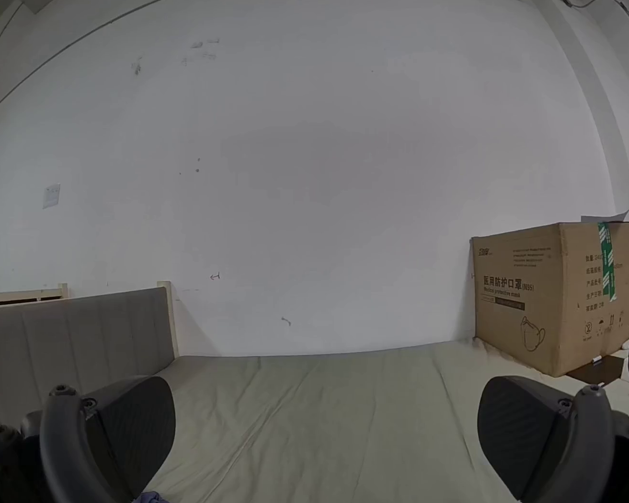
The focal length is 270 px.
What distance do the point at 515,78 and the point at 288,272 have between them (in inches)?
75.59

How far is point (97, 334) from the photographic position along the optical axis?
2.292 ft

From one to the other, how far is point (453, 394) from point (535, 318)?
1.345ft

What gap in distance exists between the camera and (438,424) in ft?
1.736

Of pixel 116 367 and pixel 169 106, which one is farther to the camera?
pixel 169 106

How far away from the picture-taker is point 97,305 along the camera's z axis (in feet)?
2.396

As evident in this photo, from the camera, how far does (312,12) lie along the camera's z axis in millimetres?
1303

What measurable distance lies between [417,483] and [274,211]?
45.16 inches

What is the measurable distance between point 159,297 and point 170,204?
18.89 inches

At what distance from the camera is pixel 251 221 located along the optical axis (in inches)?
49.43

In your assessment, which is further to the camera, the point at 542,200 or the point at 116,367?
the point at 542,200

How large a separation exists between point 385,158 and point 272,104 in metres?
0.650

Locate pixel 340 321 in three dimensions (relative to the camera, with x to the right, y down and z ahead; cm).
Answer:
(11.7, 32.0, 121.8)

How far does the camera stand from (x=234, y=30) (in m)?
1.318

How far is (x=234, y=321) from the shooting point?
123.8 centimetres

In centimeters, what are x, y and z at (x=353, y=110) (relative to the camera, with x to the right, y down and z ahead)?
(19.3, -71.7, 126.2)

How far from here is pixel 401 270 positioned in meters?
1.218

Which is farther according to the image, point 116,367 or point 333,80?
point 333,80

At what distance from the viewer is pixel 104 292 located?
127.2 cm

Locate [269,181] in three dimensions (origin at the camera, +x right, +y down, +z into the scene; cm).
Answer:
(-21.3, -33.4, 126.1)

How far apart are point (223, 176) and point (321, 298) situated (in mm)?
763
